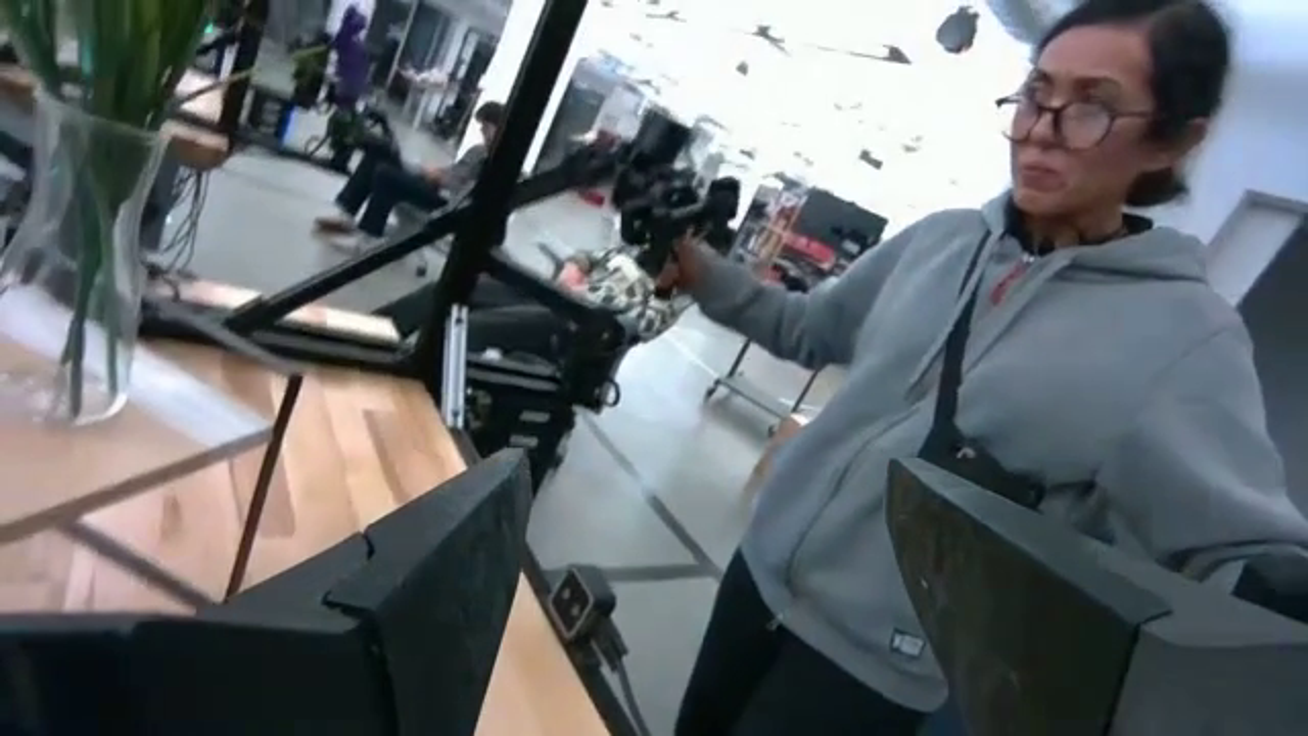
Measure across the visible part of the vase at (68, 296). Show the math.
Real span ≈ 14.5 cm
Edge pixels: (50, 420), (95, 116)
Span in the image = √((95 - 50)² + (420 - 116)²) = 307 px
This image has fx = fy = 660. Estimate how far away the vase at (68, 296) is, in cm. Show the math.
Depth = focal length · real span / span in the image = 660 · 14.5 / 307 = 31.2 cm
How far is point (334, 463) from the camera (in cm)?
63.2
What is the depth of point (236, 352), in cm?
72.1
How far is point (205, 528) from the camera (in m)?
0.489
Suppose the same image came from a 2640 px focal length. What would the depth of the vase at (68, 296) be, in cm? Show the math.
Depth = focal length · real span / span in the image = 2640 · 14.5 / 307 = 124.7 cm
